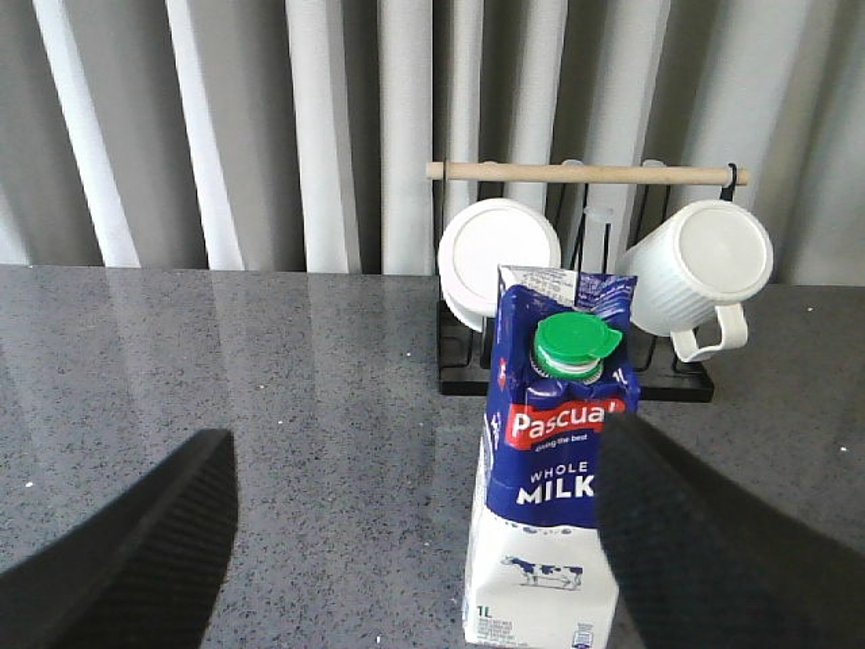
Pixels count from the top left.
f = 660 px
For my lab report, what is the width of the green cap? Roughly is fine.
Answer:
about 0.03 m
